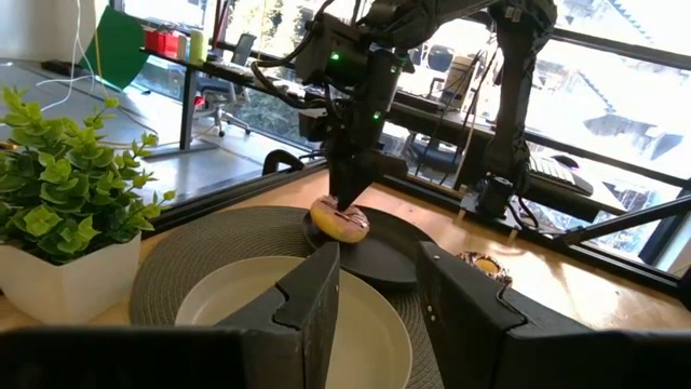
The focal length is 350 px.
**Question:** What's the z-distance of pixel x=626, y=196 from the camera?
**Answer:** 3.161 meters.

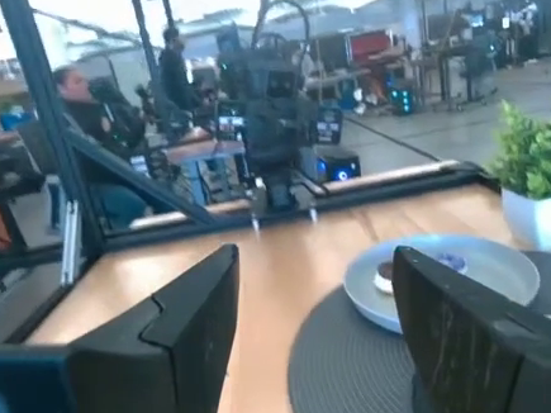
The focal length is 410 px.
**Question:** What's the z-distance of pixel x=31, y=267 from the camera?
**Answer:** 0.750 meters.

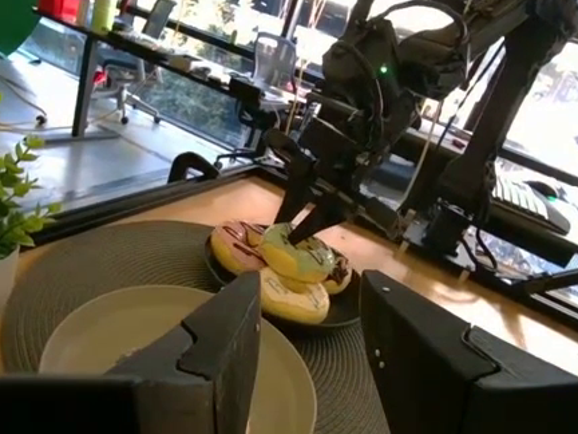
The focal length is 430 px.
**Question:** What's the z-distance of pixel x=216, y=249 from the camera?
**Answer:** 0.470 meters.

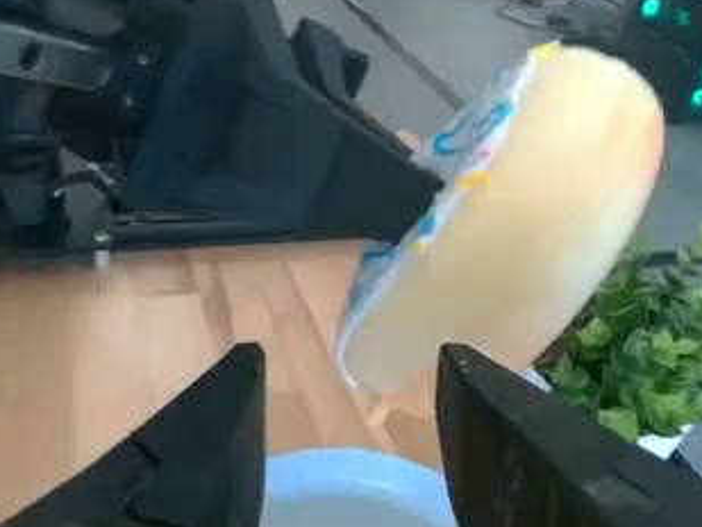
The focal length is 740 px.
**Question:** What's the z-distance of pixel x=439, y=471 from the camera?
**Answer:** 0.440 meters.

